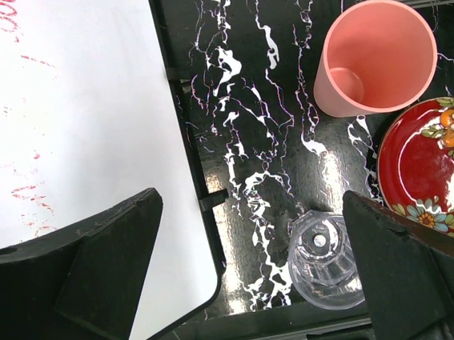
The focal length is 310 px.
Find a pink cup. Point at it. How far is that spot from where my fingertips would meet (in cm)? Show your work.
Where the fingertips would meet: pixel (253, 195), depth ≈ 14.9 cm
Pink cup: pixel (379, 54), depth ≈ 29.9 cm
Forward = object depth - fingertip depth = 29.9 - 14.9 = 15.0 cm
Right of the fingertips ≈ 12.0 cm
Down from the fingertips ≈ -11.7 cm
Straight-line distance = √(forward² + right² + down²) = √(15.0² + 12.0² + (-11.7)²) = 22.5 cm
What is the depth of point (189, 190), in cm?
33.2
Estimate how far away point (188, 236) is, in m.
0.319
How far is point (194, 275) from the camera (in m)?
0.314
